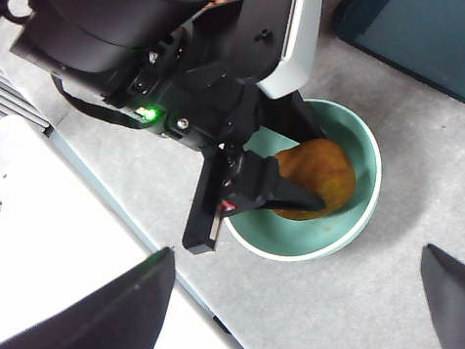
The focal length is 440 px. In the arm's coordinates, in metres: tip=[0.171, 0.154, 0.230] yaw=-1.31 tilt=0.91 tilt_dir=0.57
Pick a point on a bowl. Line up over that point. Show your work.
Bowl: pixel (362, 204)
Going straight down, the gripper lands at: (407, 334)
Error right in the image ≈ -0.018 m
Error up in the image ≈ 0.083 m
Image right, in the arm's axes = (cos(yaw), sin(yaw)) = (cos(-1.31), sin(-1.31)) = (0.258, -0.966)
Image up, in the arm's axes = (-sin(yaw), cos(yaw)) = (0.966, 0.258)
Move = error right · image right + error up · image up = -0.018 · (0.258, -0.966) + 0.083 · (0.966, 0.258) = (0.076, 0.039) m
New position = tip + move = (0.171, 0.154) + (0.076, 0.039) = (0.247, 0.193) m
Distance to move = √(0.076² + 0.039²) = 0.085 m
Lined up to begin with (within 0.02 m)? 0.085 ≥ 0.02, so no
